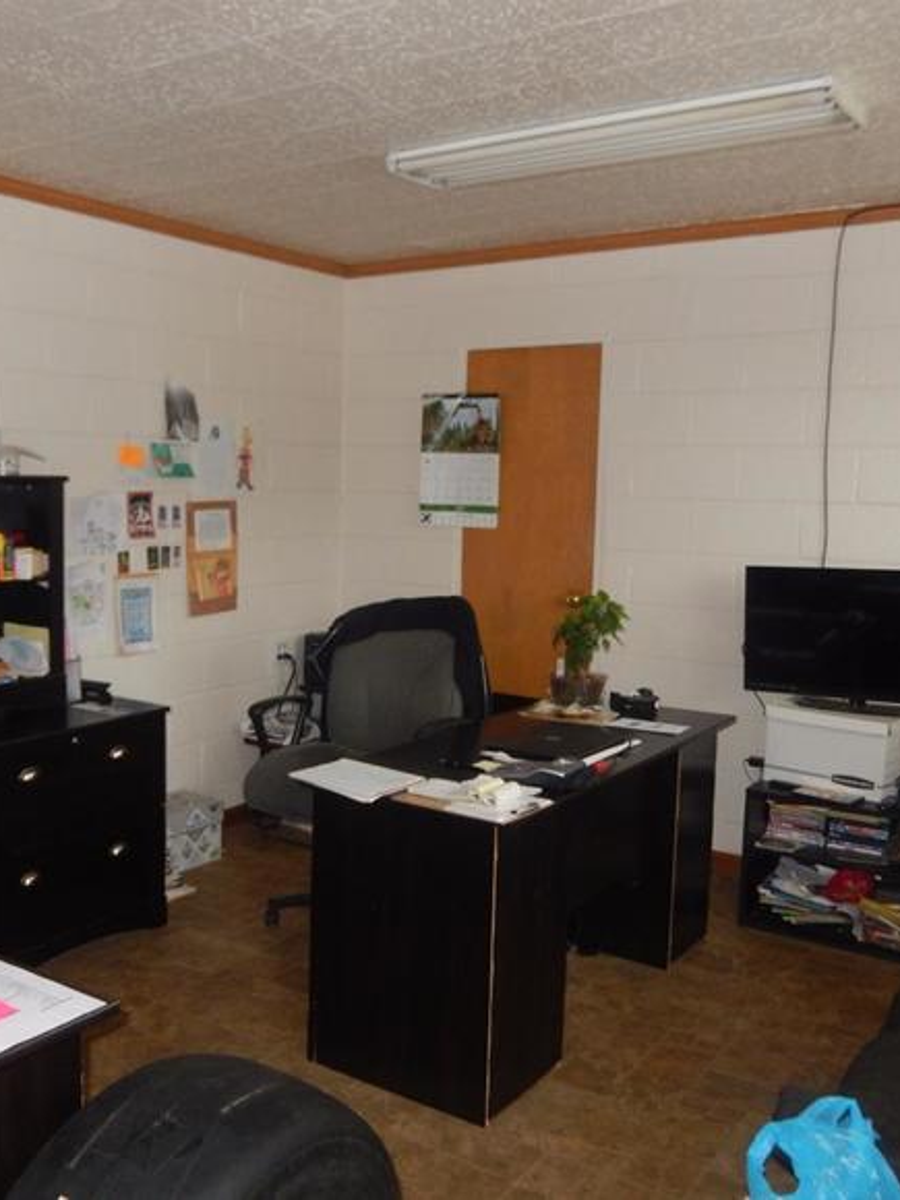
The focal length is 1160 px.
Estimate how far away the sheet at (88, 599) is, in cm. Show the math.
Opposite edges: (85, 560), (83, 649)
Actual size ≈ 32.8 cm
Apparent size = √((85 − 83)² + (649 − 560)²) = 89 px
Distance from the camera = focal length × actual size ÷ apparent size = 1160 × 32.8 ÷ 89 = 427.5 cm
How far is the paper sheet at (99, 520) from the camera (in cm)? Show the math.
Opposite edges: (96, 491), (96, 557)
Actual size ≈ 24.2 cm
Apparent size = 557 − 491 = 66 px
Distance from the camera = focal length × actual size ÷ apparent size = 1160 × 24.2 ÷ 66 = 425.3 cm
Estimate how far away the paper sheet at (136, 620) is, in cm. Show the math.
Opposite edges: (134, 578), (135, 652)
Actual size ≈ 28.2 cm
Apparent size = √((135 − 134)² + (652 − 578)²) = 74 px
Distance from the camera = focal length × actual size ÷ apparent size = 1160 × 28.2 ÷ 74 = 442.1 cm
